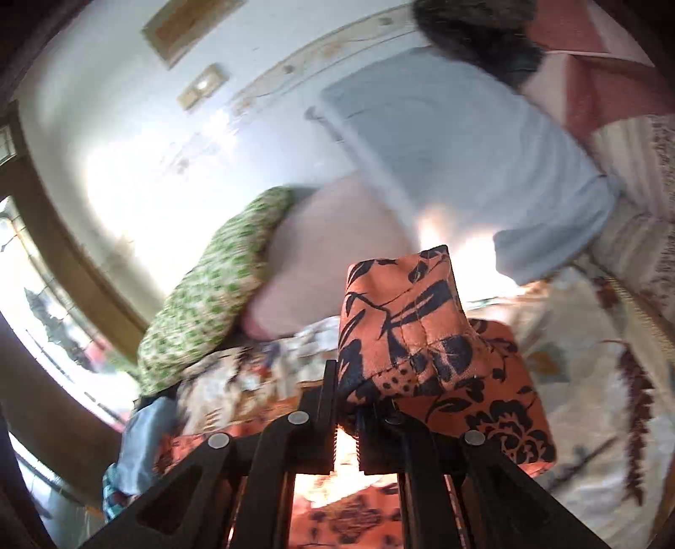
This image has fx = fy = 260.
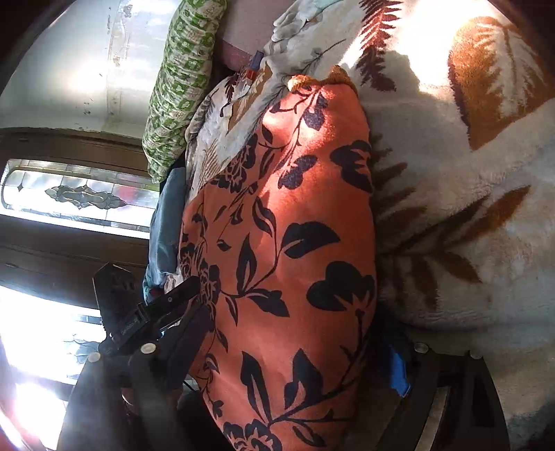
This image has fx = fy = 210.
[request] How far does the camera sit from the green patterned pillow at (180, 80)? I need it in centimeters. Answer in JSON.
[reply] {"estimate_cm": 35.3}
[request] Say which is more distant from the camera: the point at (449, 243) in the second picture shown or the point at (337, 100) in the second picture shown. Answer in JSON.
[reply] {"estimate": "point at (337, 100) in the second picture shown"}
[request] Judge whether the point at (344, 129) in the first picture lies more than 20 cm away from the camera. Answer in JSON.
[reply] {"estimate": true}
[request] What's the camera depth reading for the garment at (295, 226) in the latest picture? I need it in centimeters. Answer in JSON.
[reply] {"estimate_cm": 10.1}
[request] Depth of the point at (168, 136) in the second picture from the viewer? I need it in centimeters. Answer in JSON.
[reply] {"estimate_cm": 51.7}
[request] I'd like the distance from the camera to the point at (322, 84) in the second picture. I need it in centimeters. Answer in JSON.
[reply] {"estimate_cm": 11.1}
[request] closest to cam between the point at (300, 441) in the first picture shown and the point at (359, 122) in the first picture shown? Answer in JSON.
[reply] {"estimate": "point at (300, 441) in the first picture shown"}
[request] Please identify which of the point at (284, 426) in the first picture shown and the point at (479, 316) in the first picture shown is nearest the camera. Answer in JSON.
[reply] {"estimate": "point at (284, 426) in the first picture shown"}
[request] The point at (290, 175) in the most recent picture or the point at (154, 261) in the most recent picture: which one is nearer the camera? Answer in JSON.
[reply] {"estimate": "point at (290, 175) in the most recent picture"}
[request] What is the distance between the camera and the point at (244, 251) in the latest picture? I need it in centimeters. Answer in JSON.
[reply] {"estimate_cm": 14.0}
